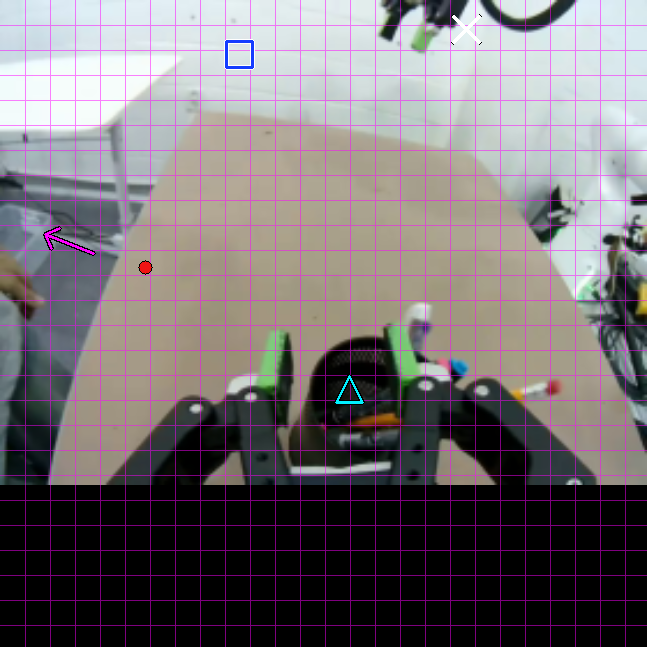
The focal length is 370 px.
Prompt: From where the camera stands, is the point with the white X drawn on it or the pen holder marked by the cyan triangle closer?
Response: the pen holder marked by the cyan triangle

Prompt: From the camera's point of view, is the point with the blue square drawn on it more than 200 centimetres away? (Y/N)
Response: N

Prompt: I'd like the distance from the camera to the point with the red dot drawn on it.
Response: around 34.4 centimetres

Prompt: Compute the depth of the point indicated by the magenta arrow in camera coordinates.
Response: around 135.8 centimetres

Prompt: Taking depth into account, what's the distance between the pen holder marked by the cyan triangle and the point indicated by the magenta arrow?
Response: around 172.6 centimetres

